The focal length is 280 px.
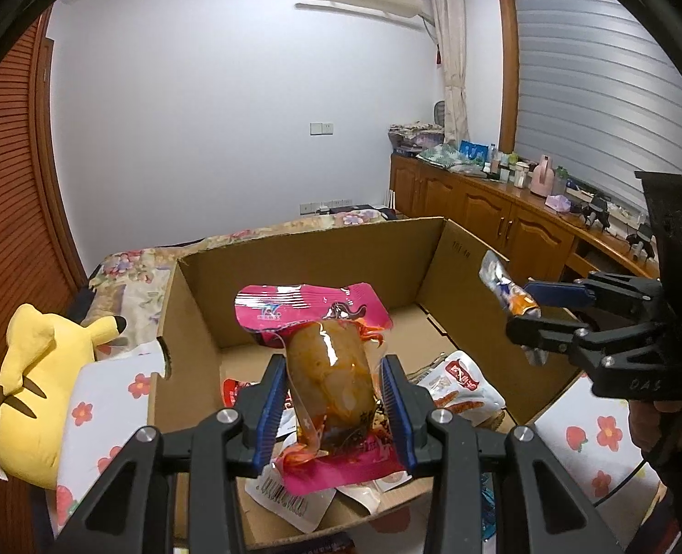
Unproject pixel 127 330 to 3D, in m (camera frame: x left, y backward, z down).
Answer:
(0.613, -0.627, 0.149)

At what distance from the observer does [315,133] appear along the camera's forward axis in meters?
1.771

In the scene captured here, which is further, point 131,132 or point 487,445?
point 131,132

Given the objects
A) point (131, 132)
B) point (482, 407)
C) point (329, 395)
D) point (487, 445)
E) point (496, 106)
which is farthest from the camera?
point (496, 106)

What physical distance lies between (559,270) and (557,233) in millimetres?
166

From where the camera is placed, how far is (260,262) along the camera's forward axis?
26.0cm

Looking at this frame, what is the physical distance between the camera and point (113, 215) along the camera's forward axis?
143.0 cm

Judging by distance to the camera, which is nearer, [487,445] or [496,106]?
[487,445]

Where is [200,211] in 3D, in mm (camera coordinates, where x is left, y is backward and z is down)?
(958, -1722, -461)

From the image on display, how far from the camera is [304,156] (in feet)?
6.009

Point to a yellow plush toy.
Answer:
(31, 389)

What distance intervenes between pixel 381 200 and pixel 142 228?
186.3cm

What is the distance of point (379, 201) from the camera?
2258 mm

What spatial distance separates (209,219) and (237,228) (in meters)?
0.224

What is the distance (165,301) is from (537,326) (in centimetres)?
24.3

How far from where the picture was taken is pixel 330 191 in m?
2.055

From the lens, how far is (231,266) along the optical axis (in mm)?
250

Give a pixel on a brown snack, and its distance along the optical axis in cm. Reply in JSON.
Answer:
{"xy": [327, 366], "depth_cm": 9.5}

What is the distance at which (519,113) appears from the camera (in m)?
1.329
